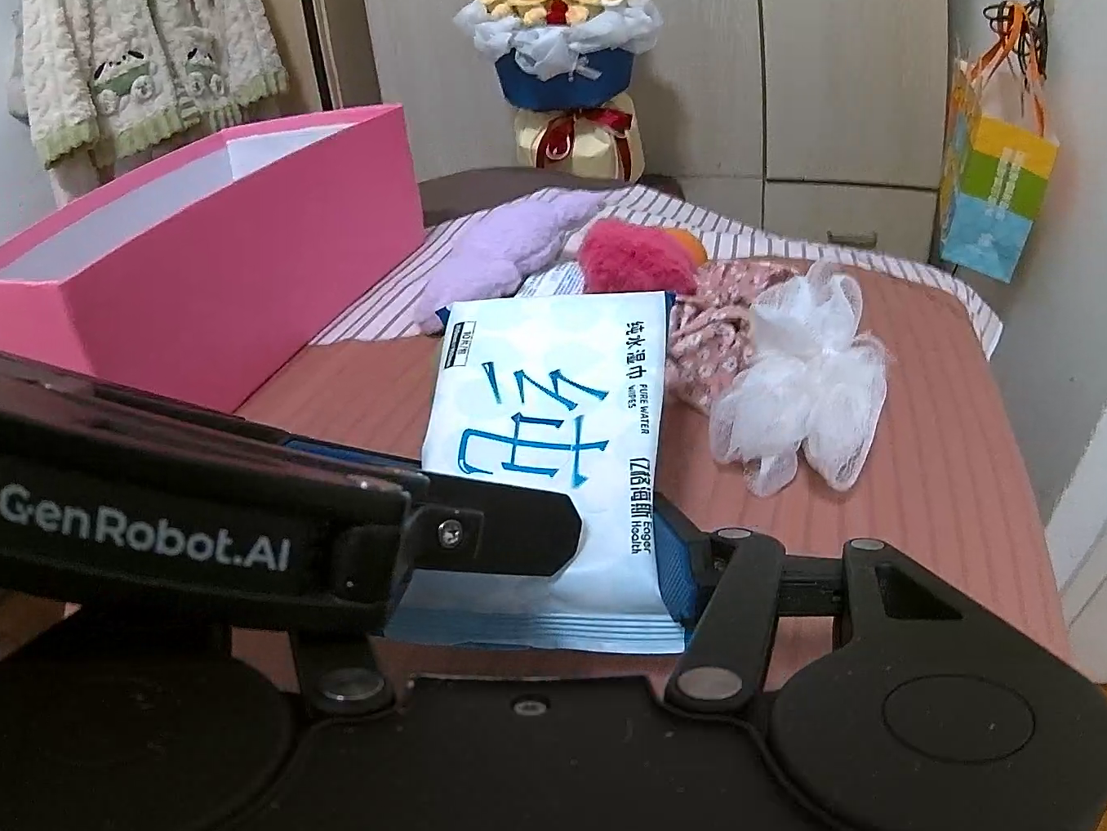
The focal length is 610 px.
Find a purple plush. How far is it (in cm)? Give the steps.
Pixel: (522, 237)
Endpoints: (416, 319), (577, 190)
Size in pixels = sqrt((577 - 416)^2 + (319 - 190)^2) = 206 px
Actual size: about 11.6 cm
Depth = focal length * actual size / size in pixels = 610 * 11.6 / 206 = 34.3 cm
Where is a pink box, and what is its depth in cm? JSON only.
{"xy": [186, 278], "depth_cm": 25.2}
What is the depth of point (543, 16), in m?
0.68
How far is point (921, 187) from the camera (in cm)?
88.5
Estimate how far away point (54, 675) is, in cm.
4.5
